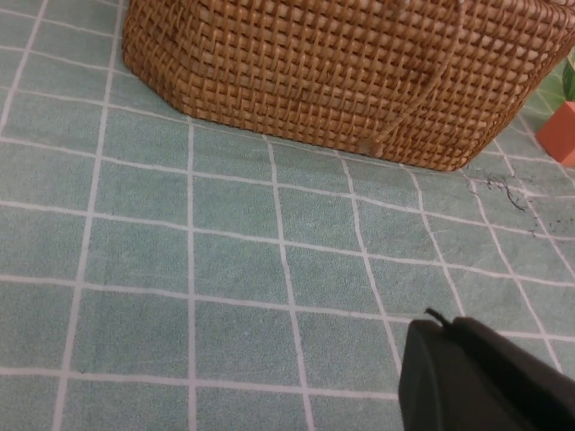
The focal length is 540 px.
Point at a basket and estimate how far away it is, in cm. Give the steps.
Position in the image: (388, 79)
Edge pixels: (148, 85), (537, 85)
Size in pixels = 537 - 148 = 389 px
True size: about 22.6 cm
Distance from the camera = focal length * true size / size in pixels = 540 * 22.6 / 389 = 31.4 cm
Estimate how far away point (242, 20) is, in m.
0.272
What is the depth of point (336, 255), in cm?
27.3
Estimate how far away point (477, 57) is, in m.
0.291
